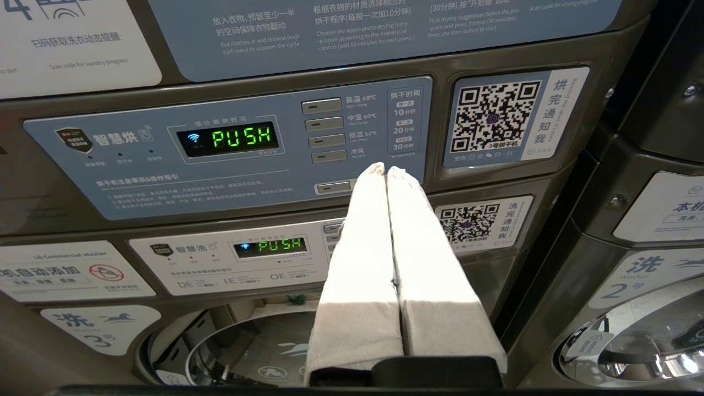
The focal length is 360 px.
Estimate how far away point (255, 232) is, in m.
0.339
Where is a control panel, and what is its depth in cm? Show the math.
Location: (220, 149)
Endpoints: (65, 171), (427, 131)
Size in pixels = √((427 - 65)² + (171 - 131)²) = 364 px
Actual size ≈ 27.8 cm
Distance from the camera = focal length × actual size / size in pixels = 360 × 27.8 / 364 = 27.5 cm
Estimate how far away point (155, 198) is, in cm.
29.9
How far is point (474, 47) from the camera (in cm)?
23.3
